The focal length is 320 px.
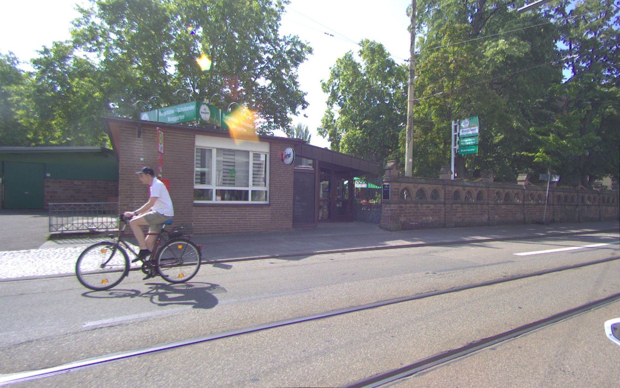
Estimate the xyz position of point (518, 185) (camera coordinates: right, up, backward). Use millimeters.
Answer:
(12062, 594, -18600)

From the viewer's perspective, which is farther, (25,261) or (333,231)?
(333,231)

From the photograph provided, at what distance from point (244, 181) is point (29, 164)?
641 inches

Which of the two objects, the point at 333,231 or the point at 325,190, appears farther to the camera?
the point at 325,190

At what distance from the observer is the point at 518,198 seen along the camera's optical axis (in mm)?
18667

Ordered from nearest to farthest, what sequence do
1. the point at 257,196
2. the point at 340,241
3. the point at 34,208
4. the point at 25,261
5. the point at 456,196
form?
1. the point at 25,261
2. the point at 340,241
3. the point at 257,196
4. the point at 456,196
5. the point at 34,208

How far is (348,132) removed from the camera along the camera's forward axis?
38778 mm

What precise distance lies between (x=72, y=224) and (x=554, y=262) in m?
14.1

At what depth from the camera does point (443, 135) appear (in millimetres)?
18098

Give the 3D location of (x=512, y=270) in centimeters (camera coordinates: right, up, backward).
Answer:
(426, -151, -675)

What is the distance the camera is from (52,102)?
68.1 feet

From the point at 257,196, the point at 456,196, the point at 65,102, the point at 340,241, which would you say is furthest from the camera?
the point at 65,102

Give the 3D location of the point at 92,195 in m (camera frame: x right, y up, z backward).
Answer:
(-14.27, 0.04, -20.60)

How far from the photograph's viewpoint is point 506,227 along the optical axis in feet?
51.3

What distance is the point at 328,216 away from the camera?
1507 centimetres

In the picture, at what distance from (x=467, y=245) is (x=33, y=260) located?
37.7 feet

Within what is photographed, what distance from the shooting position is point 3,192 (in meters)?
18.6

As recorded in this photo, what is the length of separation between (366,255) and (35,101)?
893 inches

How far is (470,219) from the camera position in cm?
1635

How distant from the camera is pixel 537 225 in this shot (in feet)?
56.4

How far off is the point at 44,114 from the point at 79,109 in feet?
8.95

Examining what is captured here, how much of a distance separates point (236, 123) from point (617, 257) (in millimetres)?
12464

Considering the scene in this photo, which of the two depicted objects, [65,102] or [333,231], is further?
[65,102]
